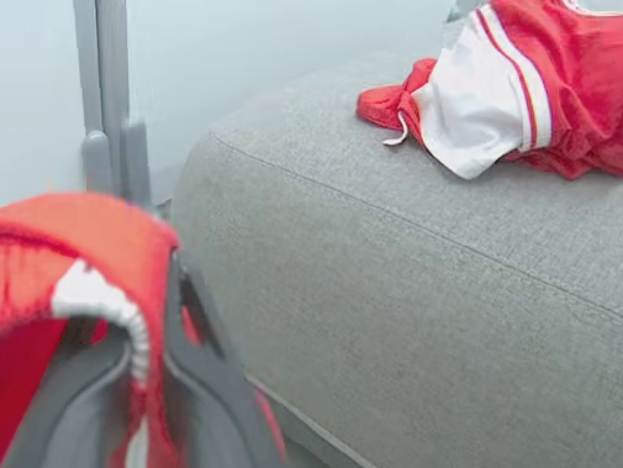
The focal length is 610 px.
From the viewpoint of this photo, the spot at pixel x=202, y=352 is 0.083 meters away.
The distance between the lens and the spot at pixel x=452, y=292 is 0.453 meters.
From the spot at pixel x=452, y=292 to the spot at pixel x=202, y=352 it is 0.385 meters.
Of the spot at pixel x=591, y=331 and the spot at pixel x=198, y=405, the one nearer the lens is the spot at pixel x=198, y=405.
From the viewpoint of this photo, the spot at pixel x=621, y=306 is 0.419 meters away.
The scene depth at the spot at pixel x=232, y=122 is 0.589 meters.
Judging by eye, the spot at pixel x=82, y=229 is 0.087 meters from the camera.
The direct distance between the spot at pixel x=82, y=229 and the spot at pixel x=232, y=122 works out to 0.514 meters.
